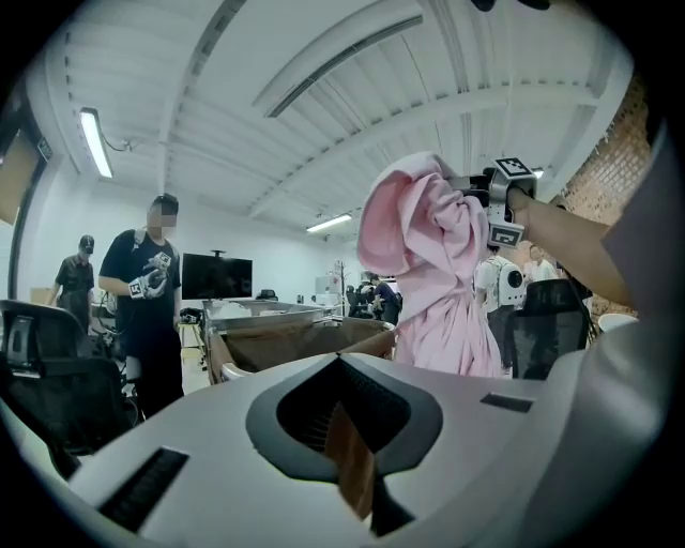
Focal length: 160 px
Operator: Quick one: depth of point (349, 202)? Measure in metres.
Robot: 3.26m
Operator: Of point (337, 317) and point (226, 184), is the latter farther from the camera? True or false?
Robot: True
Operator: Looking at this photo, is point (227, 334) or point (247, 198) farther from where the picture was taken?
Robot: Point (247, 198)
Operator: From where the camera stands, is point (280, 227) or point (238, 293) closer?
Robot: Point (238, 293)
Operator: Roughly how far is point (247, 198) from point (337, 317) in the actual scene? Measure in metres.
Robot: 3.23m
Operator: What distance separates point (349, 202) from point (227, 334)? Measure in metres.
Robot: 3.36m
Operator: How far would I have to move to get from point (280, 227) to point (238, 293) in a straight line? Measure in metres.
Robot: 2.03m
